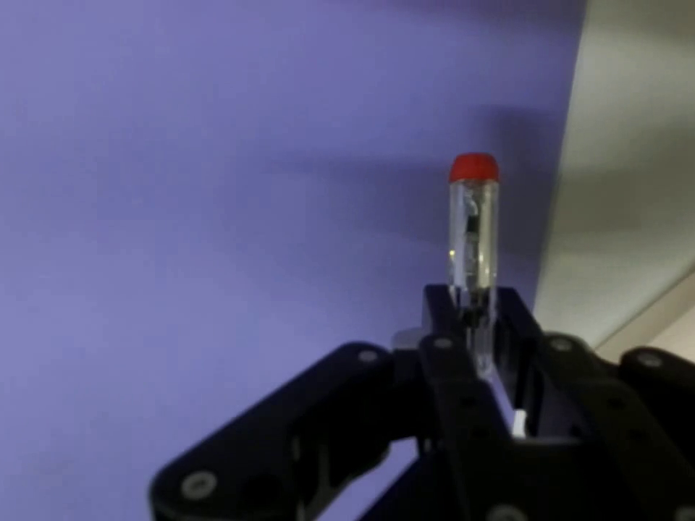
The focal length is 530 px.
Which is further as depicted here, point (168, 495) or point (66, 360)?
point (66, 360)

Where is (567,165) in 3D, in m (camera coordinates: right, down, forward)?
(0.100, -0.043, 0.235)

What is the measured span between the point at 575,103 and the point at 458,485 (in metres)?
0.205

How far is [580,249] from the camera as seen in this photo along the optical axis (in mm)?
242

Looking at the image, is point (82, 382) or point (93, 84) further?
point (82, 382)

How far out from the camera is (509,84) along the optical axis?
0.754ft

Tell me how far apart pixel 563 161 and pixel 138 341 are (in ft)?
0.703

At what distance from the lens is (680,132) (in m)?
0.230

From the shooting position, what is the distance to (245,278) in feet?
0.822

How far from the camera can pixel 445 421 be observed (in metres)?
0.091

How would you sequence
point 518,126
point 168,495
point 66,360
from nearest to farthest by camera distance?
1. point 168,495
2. point 518,126
3. point 66,360

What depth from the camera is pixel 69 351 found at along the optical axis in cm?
26.0

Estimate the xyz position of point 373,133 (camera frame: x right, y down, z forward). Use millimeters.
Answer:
(12, -56, 236)

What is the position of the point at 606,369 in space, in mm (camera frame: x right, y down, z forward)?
(61, 26, 122)

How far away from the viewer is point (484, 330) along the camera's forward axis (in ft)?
0.531

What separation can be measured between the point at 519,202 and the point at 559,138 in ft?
0.108

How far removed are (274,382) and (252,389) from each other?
0.012m

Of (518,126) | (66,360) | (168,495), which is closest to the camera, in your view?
(168,495)

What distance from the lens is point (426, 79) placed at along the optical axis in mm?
231

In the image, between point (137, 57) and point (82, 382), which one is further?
point (82, 382)

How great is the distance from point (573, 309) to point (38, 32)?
0.874ft

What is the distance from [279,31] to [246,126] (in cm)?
4.3

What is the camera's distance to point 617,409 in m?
0.093
